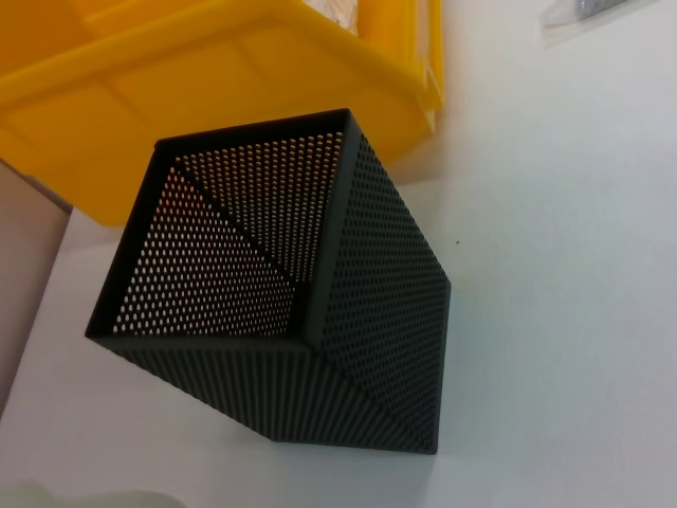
Which one is more in the foreground, the point at <618, 370> or the point at <408, 145>?
Answer:
The point at <618, 370>.
Report the depth value at the pen holder at <287, 319>. A rough figure will do.
Answer:
0.28 meters.
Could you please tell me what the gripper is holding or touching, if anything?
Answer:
Nothing that can be seen
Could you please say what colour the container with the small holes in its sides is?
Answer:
Black
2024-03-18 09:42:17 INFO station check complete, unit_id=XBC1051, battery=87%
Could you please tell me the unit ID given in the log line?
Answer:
The unit ID in the log line is XBC1051.
Could you estimate how far the point at <536, 377> is from the camera? A rough figure will do.
Answer:
0.23 meters.
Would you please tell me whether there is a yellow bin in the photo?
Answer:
Yes, there is a yellow bin in the photo.
Checking: how far is the yellow bin at <213, 86> from my camera right now? A rough figure will do.
Answer:
0.26 meters.
